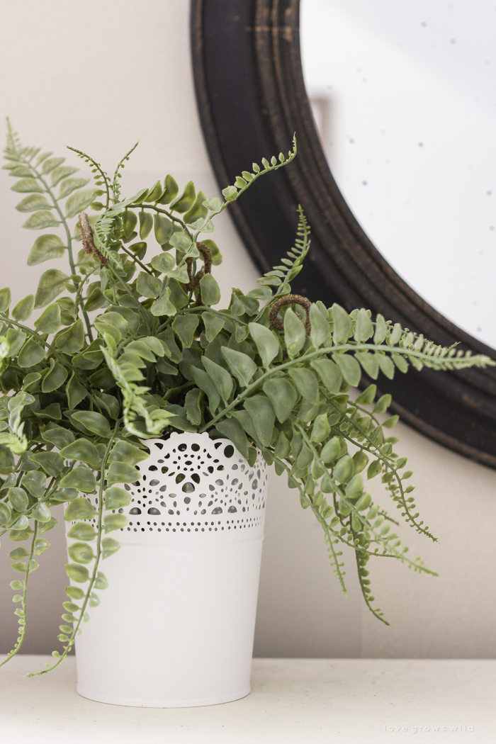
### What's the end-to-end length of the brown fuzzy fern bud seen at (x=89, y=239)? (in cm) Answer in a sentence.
The span of the brown fuzzy fern bud seen at (x=89, y=239) along its longest direction is 3.2 cm.

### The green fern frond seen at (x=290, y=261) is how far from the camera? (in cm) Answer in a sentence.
The green fern frond seen at (x=290, y=261) sits 65.0 cm from the camera.

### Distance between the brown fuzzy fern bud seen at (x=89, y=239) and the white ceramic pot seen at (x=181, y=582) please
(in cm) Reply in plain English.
Straight-line distance, the brown fuzzy fern bud seen at (x=89, y=239) to the white ceramic pot seen at (x=181, y=582): 20.0 cm.

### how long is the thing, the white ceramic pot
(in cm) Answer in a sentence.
In the real world, the longest dimension of the white ceramic pot is about 15.7 cm.

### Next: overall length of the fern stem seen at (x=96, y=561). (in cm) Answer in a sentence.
End to end, the fern stem seen at (x=96, y=561) spans about 13.0 cm.

